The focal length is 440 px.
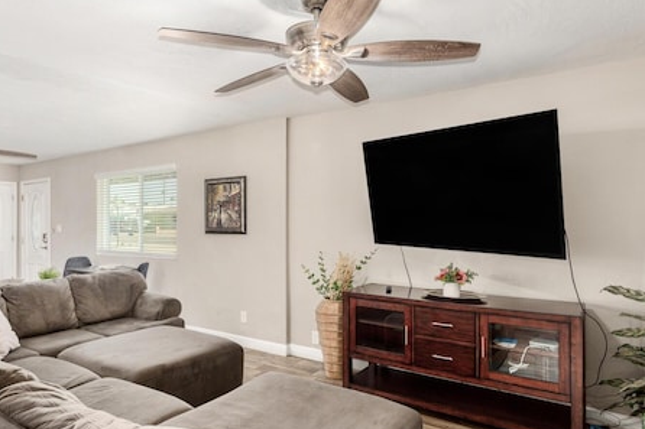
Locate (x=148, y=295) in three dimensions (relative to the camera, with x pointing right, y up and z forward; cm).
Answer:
(-156, -72, 383)

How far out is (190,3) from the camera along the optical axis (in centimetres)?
202

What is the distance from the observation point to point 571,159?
10.1ft

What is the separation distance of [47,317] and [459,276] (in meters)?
3.01

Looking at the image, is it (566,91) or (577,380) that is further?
(566,91)

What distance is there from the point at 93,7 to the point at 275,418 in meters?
2.05

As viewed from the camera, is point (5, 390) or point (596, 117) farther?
point (596, 117)

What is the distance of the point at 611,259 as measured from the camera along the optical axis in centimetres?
296

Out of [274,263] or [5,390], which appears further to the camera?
[274,263]

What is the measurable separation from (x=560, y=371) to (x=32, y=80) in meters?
3.88

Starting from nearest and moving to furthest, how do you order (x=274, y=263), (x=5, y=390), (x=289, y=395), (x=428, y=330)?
(x=5, y=390) < (x=289, y=395) < (x=428, y=330) < (x=274, y=263)

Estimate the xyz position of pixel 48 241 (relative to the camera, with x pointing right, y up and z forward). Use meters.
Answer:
(-4.30, -0.43, 6.62)

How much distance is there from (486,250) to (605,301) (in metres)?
0.79

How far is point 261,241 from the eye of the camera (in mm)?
4395

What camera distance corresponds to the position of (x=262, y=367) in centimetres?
389

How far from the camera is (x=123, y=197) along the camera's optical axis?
5726mm

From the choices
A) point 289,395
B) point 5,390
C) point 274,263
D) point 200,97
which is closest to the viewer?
point 5,390

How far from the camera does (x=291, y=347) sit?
425cm

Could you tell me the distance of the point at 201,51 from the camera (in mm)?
2601

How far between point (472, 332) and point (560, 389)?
1.74ft

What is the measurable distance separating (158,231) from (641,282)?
15.3ft

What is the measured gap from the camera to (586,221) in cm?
303

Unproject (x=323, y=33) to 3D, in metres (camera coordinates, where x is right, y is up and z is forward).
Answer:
(0.00, 0.71, 1.78)
